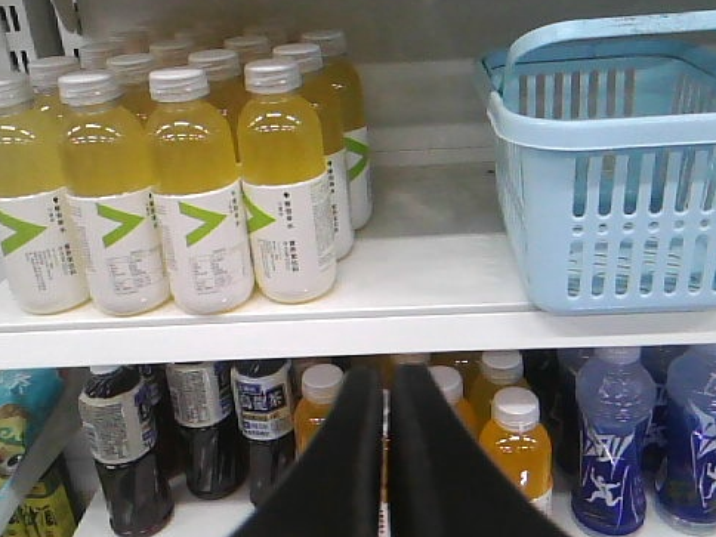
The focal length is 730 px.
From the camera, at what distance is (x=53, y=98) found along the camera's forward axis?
0.563 metres

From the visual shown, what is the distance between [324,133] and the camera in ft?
1.921

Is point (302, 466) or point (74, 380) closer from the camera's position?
point (302, 466)

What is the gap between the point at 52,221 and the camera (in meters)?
0.566

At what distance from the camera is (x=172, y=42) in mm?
656

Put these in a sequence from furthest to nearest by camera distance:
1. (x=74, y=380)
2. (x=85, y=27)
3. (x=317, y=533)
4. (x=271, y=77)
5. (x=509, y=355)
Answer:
(x=74, y=380) > (x=85, y=27) > (x=509, y=355) > (x=271, y=77) > (x=317, y=533)

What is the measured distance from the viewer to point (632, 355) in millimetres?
647

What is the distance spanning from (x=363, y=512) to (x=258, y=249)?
49.8 cm

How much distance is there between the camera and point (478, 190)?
78.3 centimetres

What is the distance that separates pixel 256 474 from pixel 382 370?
0.578 feet

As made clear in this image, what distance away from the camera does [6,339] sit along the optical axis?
1.933 feet

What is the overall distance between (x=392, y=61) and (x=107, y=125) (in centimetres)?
39.0

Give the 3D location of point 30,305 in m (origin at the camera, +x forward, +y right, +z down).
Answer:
(0.598, -0.262, 0.029)

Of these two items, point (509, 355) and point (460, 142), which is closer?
point (509, 355)

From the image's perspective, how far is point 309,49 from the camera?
58.1 centimetres

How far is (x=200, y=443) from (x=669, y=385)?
1.569ft

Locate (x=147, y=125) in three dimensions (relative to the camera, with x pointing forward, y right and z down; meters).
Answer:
(0.534, -0.154, -0.105)

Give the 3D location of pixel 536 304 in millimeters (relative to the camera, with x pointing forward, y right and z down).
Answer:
(541, 133, 27)

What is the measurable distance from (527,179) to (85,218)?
322 mm

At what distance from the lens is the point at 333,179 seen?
610 millimetres

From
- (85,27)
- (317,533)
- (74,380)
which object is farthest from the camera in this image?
(74,380)

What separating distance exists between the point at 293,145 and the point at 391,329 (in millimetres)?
159

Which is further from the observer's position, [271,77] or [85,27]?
[85,27]
